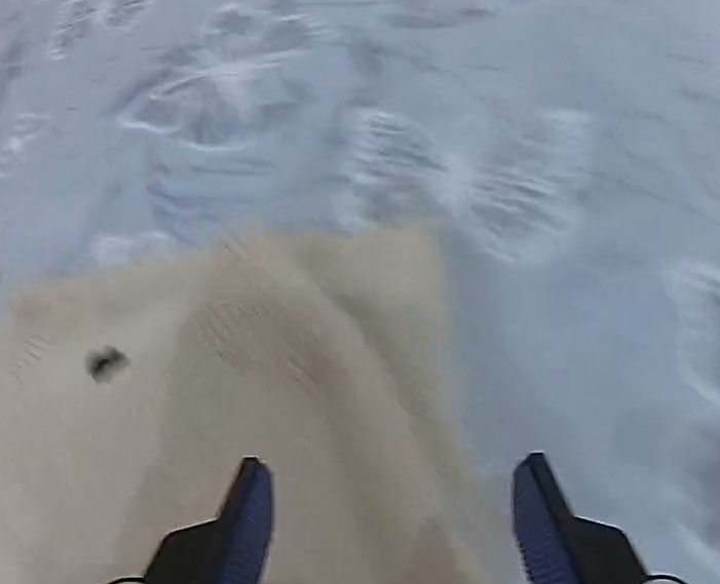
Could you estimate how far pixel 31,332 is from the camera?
12.1 in
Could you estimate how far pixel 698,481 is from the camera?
7.2 in
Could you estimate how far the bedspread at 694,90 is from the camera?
9.9 in
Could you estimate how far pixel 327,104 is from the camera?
12.6 in
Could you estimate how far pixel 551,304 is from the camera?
9.1 in
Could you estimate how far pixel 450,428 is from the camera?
8.8 in
